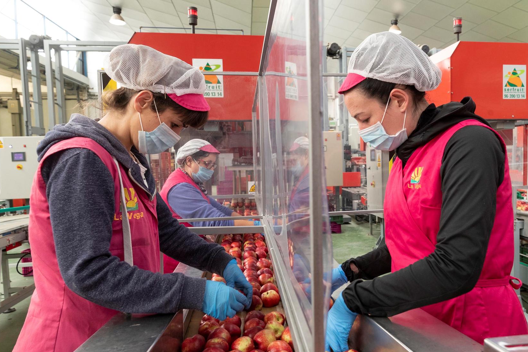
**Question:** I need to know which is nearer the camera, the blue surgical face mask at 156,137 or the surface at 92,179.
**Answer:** Between the surface at 92,179 and the blue surgical face mask at 156,137, the nearer to the camera turns out to be the surface at 92,179.

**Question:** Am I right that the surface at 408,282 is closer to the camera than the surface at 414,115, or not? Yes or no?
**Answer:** Yes.

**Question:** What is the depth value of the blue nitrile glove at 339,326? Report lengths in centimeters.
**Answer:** The camera is separated from the blue nitrile glove at 339,326 by 124 cm.

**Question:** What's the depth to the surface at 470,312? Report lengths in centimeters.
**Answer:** In this image, the depth of the surface at 470,312 is roughly 130 cm.

